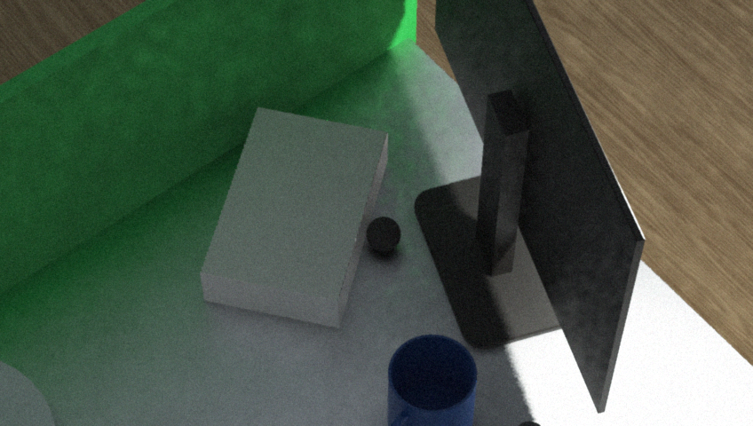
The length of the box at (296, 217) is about 0.24 metres.
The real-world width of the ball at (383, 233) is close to 0.04 metres.
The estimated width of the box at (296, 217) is 0.16 metres.
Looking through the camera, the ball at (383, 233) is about 1.97 metres away.
